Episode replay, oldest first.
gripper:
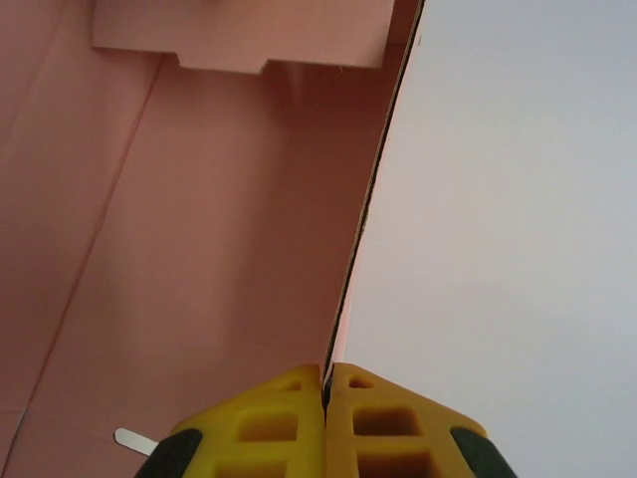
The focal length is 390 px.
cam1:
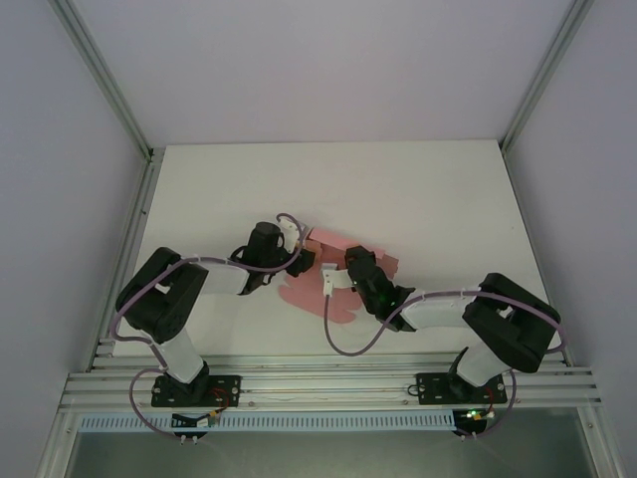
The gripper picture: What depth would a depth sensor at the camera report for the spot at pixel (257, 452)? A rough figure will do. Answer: Estimated at 6cm.
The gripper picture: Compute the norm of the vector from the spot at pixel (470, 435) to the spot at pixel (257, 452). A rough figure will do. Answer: Around 3cm.
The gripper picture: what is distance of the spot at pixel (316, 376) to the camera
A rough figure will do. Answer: The camera is 8cm from the spot at pixel (316, 376).
